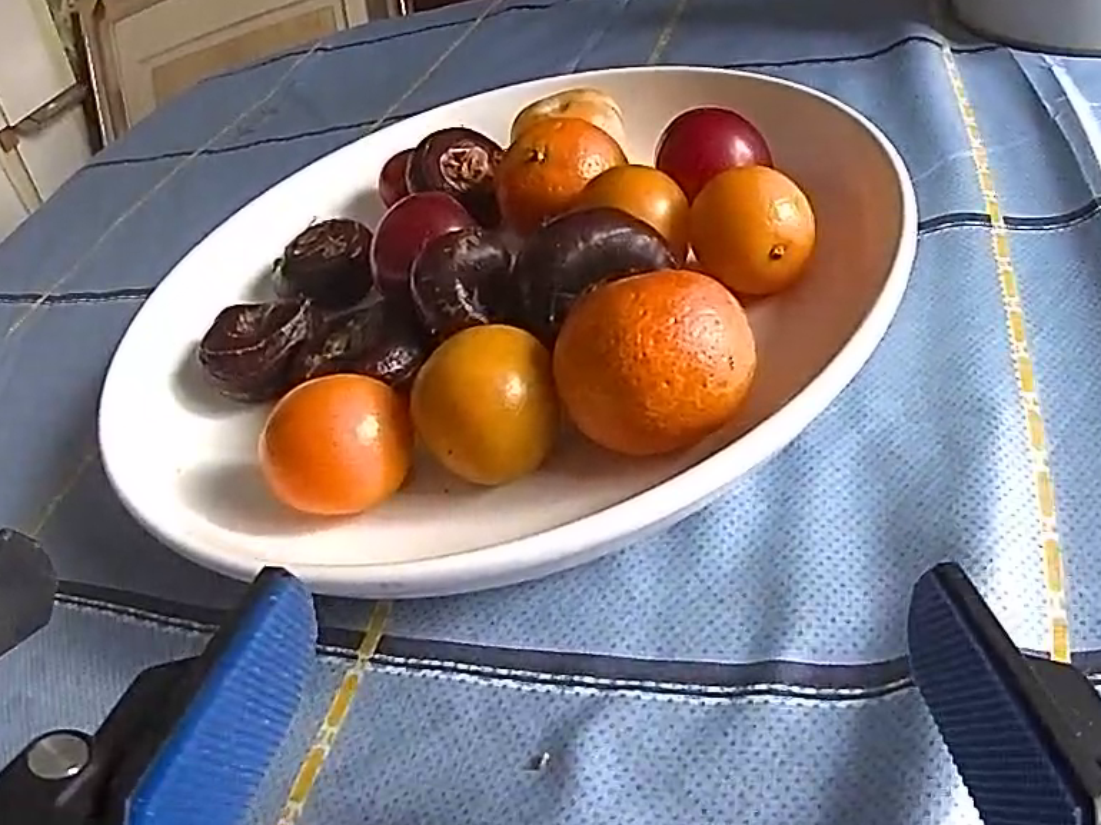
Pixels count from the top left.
**Not the length, the width: how wide is the large orange at x=657, y=359? Roughly is fine. Tell me briefly.**
roughly 5 cm

**Give me the range from the camera to the large orange at x=657, y=359. Roughly is fine. Answer in a sentence.**
I'd estimate 19 cm.

